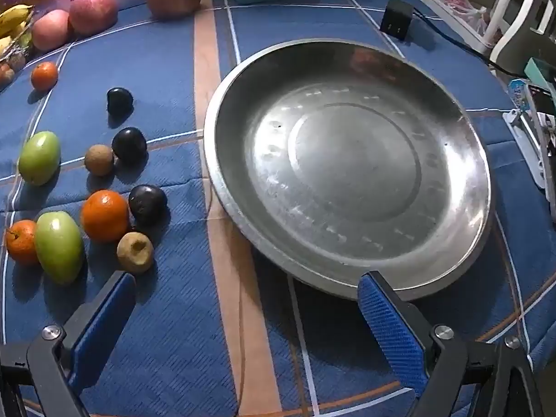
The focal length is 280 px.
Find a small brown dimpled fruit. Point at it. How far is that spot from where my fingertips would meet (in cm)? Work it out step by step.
Where the fingertips would meet: pixel (247, 272), depth ≈ 12.9 cm
Small brown dimpled fruit: pixel (135, 251), depth ≈ 16.4 cm
Ahead = object depth - fingertip depth = 16.4 - 12.9 = 3.5 cm
Right of the fingertips ≈ -7.0 cm
Down from the fingertips ≈ -0.1 cm
Total distance = sqrt(ahead^2 + right^2 + down^2) = sqrt(3.5^2 + (-7.0)^2 + (-0.1)^2) = 7.8 cm
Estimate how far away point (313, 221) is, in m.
0.188
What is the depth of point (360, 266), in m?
0.169
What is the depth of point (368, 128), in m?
0.223
